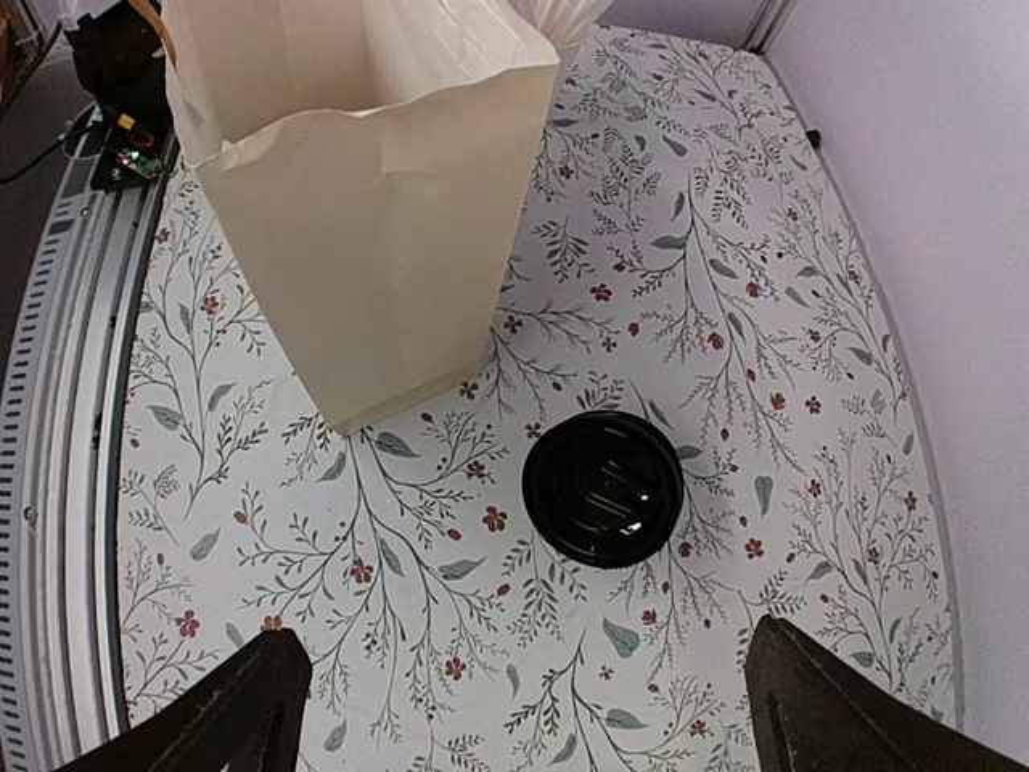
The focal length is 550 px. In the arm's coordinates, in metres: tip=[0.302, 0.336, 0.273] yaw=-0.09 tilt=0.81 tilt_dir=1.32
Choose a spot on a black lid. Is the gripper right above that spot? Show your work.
Black lid: at (602, 478)
Where the gripper would land: (456, 605)
Offset right in the picture ≈ 0.077 m
Offset up in the picture ≈ 0.071 m
Picture right, in the arm's axes = (cos(yaw), sin(yaw)) = (cos(-0.09), sin(-0.09)) = (0.996, -0.090)
Picture up, in the arm's axes = (-sin(yaw), cos(yaw)) = (0.090, 0.996)
Move = offset right × picture right + offset up × picture up = 0.077 × (0.996, -0.090) + 0.071 × (0.090, 0.996) = (0.083, 0.064) m
Goal = tip + move = (0.302, 0.336) + (0.083, 0.064) = (0.385, 0.400) m
Length of the move = √(0.083² + 0.064²) = 0.105 m
Lined up (within 0.02 m)? 0.105 ≥ 0.02, so no
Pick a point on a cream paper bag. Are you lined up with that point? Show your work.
Cream paper bag: at (359, 135)
Where the gripper would land: (456, 605)
Offset right in the picture ≈ -0.043 m
Offset up in the picture ≈ 0.132 m
Picture right, in the arm's axes = (cos(yaw), sin(yaw)) = (cos(-0.09), sin(-0.09)) = (0.996, -0.090)
Picture up, in the arm's axes = (-sin(yaw), cos(yaw)) = (0.090, 0.996)
Move = offset right × picture right + offset up × picture up = -0.043 × (0.996, -0.090) + 0.132 × (0.090, 0.996) = (-0.031, 0.135) m
Goal = tip + move = (0.302, 0.336) + (-0.031, 0.135) = (0.271, 0.471) m
Length of the move = √((-0.031)² + 0.135²) = 0.139 m
Lined up (within 0.02 m)? 0.139 ≥ 0.02, so no
